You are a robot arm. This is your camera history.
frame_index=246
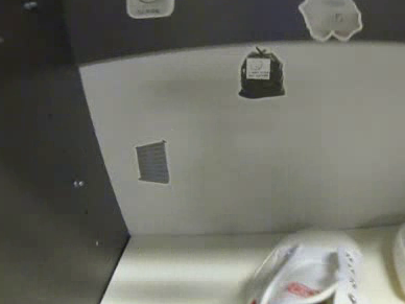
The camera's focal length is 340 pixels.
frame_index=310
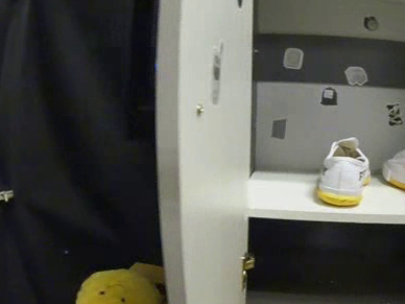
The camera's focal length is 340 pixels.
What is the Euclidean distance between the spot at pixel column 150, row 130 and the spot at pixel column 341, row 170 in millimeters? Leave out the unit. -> 539
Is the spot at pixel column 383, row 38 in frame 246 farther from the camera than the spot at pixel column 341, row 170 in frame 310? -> no
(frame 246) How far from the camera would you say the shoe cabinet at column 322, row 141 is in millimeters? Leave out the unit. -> 264
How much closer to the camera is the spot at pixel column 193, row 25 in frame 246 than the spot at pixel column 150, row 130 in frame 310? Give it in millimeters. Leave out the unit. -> 622
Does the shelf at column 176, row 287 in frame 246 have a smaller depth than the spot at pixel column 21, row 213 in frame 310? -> yes
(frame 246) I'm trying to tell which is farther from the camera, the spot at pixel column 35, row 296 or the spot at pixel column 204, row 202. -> spot at pixel column 204, row 202
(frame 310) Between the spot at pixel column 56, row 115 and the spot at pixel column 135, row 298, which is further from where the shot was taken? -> spot at pixel column 56, row 115
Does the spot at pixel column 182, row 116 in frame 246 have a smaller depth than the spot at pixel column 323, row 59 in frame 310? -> yes
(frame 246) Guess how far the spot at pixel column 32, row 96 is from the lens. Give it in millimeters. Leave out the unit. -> 201
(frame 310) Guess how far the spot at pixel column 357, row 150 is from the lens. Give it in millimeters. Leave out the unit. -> 517
